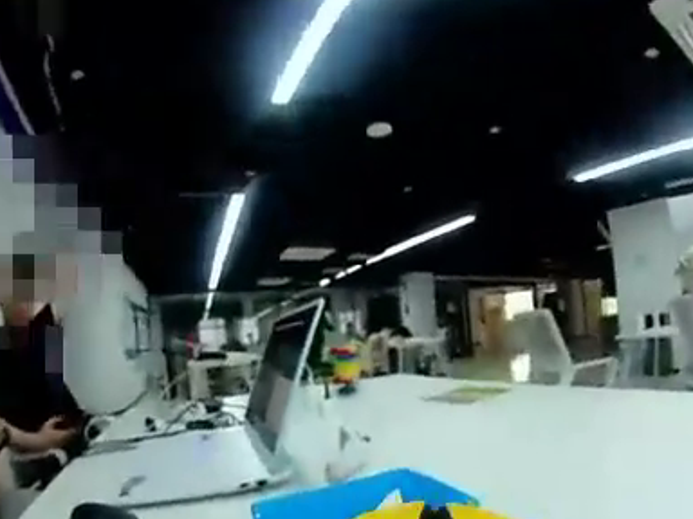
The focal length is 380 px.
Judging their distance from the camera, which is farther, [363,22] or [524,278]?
[524,278]

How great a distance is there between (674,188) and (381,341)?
4.40m

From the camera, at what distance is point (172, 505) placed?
14.93 inches

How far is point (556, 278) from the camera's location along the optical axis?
14.451 feet

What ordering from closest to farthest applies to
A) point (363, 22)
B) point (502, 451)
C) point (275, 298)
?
point (502, 451), point (363, 22), point (275, 298)

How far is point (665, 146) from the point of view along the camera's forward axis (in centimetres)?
254.6

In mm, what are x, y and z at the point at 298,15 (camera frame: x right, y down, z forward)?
(-369, -1454, 1919)

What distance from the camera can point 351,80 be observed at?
254.1cm

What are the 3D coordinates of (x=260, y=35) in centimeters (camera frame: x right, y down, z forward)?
(-61.3, -141.9, 206.6)

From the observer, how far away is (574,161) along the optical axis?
327.5 centimetres

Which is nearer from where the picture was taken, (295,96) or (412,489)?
(412,489)

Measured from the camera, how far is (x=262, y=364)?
2.499 ft

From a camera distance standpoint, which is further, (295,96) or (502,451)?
(295,96)

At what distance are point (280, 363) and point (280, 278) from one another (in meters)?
4.98

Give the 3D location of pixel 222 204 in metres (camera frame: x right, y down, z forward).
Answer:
(-1.512, -0.696, 4.437)

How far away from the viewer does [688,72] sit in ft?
5.28

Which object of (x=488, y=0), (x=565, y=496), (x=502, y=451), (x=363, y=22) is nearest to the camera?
(x=565, y=496)

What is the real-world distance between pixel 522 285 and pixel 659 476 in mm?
4730

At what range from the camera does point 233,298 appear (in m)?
5.60

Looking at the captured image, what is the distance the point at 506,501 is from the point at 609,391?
0.61 metres

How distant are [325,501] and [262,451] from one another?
0.26m

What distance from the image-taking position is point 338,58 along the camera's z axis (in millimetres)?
2316

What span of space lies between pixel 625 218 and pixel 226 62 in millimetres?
4741
